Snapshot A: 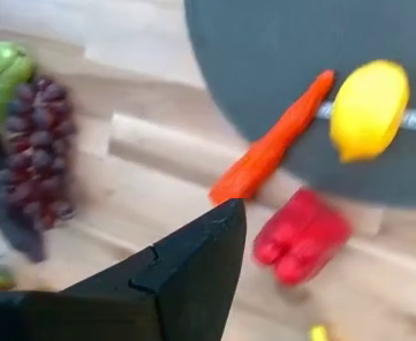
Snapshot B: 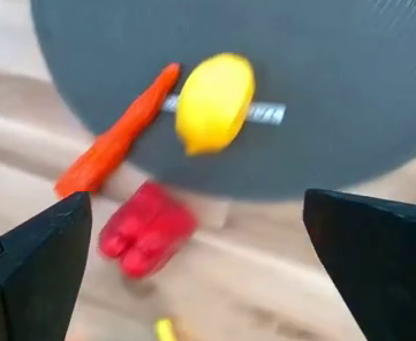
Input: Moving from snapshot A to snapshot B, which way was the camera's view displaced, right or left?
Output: right
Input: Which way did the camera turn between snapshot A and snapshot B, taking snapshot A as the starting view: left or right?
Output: right
